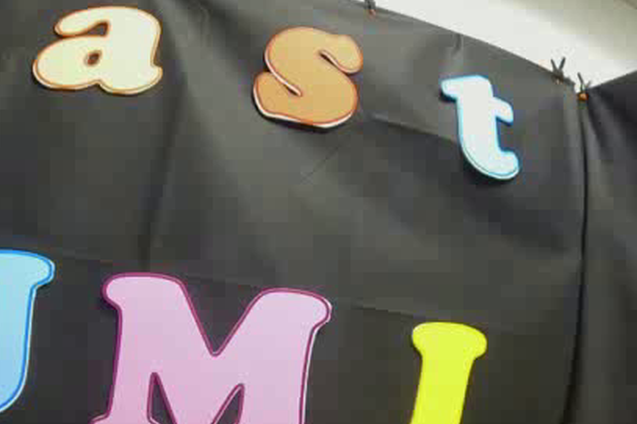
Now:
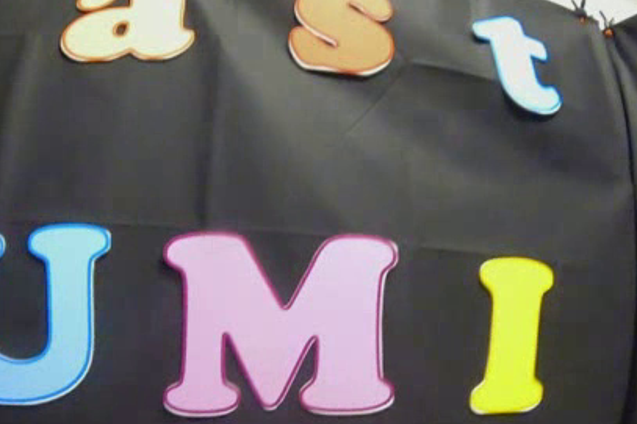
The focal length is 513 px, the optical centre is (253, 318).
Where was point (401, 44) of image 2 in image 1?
[365, 98]
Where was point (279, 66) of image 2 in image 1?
[241, 111]
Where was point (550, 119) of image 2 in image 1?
[505, 184]
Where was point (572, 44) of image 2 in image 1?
[542, 107]
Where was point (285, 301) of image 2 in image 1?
[216, 347]
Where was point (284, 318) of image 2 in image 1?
[212, 363]
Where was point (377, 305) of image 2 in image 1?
[305, 359]
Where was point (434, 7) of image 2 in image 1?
[406, 60]
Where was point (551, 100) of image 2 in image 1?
[509, 165]
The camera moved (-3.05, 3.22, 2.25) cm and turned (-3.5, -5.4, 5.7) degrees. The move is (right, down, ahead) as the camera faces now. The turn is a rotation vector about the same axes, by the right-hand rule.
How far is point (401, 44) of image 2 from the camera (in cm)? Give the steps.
In image 1: (365, 98)
Lens distortion: too large to triangulate
Depth by eye ≈ 80.0 cm
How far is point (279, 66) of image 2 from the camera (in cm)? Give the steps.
In image 1: (241, 111)
Lens distortion: too large to triangulate
Depth by eye ≈ 77.3 cm
